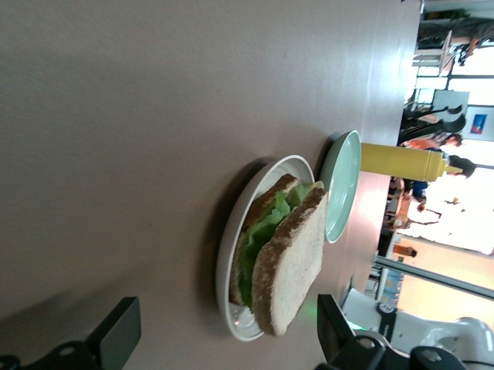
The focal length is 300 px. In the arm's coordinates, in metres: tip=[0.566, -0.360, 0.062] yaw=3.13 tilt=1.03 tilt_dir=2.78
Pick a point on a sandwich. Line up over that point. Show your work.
Sandwich: at (281, 257)
Where the gripper would land: (145, 261)
Gap right in the image ≈ 0.074 m
Gap up in the image ≈ -0.018 m
Image right, in the arm's axes = (cos(yaw), sin(yaw)) = (cos(3.13), sin(3.13)) = (-1.000, 0.012)
Image up, in the arm's axes = (-sin(yaw), cos(yaw)) = (-0.012, -1.000)
Move = gap right × image right + gap up × image up = 0.074 × (-1.000, 0.012) + (-0.018) × (-0.012, -1.000) = (-0.074, 0.019) m
Target = tip + move = (0.566, -0.360) + (-0.074, 0.019) = (0.492, -0.341) m
Length of the move = √((-0.074)² + 0.019²) = 0.076 m
Already lined up (within 0.02 m)? 0.076 ≥ 0.02, so no
